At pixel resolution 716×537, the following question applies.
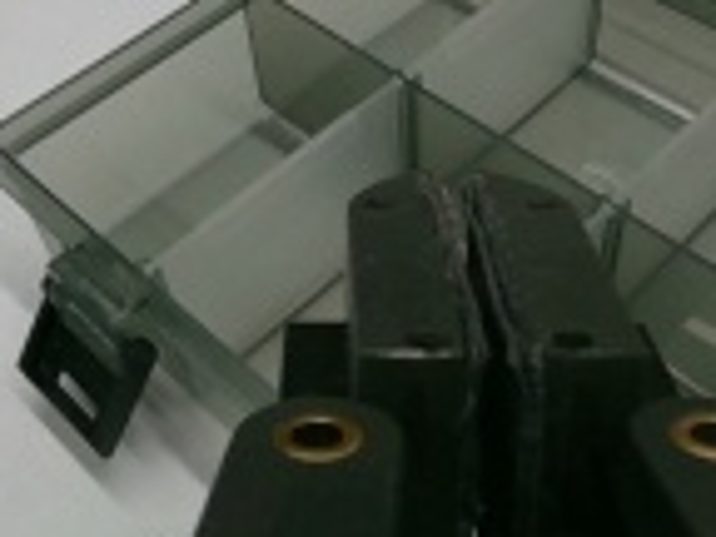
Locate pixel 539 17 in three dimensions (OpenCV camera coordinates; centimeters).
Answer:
(3.9, -5.4, 22.8)

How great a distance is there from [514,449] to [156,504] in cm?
13.3

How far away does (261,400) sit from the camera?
166 millimetres

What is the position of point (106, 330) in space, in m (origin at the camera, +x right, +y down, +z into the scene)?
(-0.043, 0.010, 0.187)

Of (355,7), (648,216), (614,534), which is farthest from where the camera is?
(355,7)

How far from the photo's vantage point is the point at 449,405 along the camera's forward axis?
0.08 m

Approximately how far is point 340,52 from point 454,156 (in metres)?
0.03

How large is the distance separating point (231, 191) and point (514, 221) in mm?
153

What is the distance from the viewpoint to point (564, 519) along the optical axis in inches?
3.09

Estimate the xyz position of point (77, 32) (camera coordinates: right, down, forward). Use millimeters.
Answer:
(-74, -63, 283)

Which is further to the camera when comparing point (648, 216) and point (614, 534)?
point (648, 216)

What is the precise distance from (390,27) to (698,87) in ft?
0.25

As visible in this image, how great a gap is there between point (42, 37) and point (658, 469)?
25.0 cm

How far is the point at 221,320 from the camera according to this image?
20.1cm

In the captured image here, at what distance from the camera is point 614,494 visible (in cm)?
7.2

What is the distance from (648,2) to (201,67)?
0.327 feet

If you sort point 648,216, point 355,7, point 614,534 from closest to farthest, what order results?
point 614,534, point 648,216, point 355,7

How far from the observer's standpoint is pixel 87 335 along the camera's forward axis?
0.19m

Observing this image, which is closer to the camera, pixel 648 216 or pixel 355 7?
pixel 648 216

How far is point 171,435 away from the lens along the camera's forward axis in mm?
207

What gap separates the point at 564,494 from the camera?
0.08 meters

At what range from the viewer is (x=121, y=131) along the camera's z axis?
22.3 centimetres

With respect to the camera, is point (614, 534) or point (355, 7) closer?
point (614, 534)
